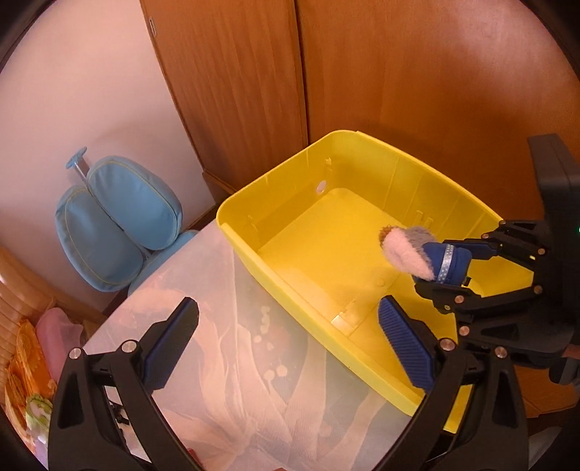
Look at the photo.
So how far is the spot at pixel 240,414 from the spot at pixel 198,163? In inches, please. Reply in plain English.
The Euclidean distance from the spot at pixel 240,414 to the spot at pixel 198,163 measures 45.3 inches.
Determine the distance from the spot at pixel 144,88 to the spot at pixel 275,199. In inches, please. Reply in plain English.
Taking depth into account, the spot at pixel 144,88 and the spot at pixel 275,199 are 34.5 inches apart.
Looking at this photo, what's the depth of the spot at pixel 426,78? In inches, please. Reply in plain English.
By my estimate, the spot at pixel 426,78 is 7.9 inches from the camera.
